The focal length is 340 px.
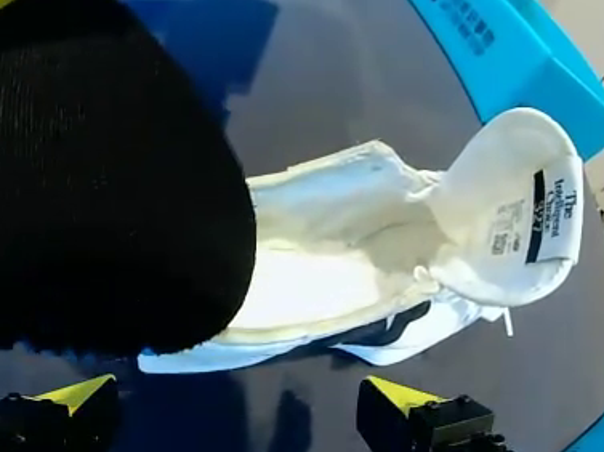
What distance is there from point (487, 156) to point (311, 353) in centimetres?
15.7

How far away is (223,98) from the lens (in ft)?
0.894

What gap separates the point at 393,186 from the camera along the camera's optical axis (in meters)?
0.149

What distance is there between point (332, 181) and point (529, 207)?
0.085 m

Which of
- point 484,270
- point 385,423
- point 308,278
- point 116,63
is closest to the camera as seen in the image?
point 116,63

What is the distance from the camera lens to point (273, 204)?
15.7 cm

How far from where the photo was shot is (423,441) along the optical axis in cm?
6.6

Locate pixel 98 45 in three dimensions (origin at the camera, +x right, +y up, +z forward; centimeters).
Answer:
(-4.4, 4.4, 6.0)

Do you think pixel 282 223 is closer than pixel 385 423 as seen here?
No

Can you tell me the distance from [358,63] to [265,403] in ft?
1.132

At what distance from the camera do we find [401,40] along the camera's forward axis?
0.406 metres

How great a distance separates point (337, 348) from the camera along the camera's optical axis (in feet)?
0.706

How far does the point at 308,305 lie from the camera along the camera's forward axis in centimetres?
21.0

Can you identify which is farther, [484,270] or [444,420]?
[484,270]

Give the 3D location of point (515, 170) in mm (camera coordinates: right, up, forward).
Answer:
(86, 24, 115)

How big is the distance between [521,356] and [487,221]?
22.3cm

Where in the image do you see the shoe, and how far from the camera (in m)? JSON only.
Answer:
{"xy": [378, 241], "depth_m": 0.217}

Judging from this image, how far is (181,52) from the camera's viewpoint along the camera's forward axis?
28.6 cm
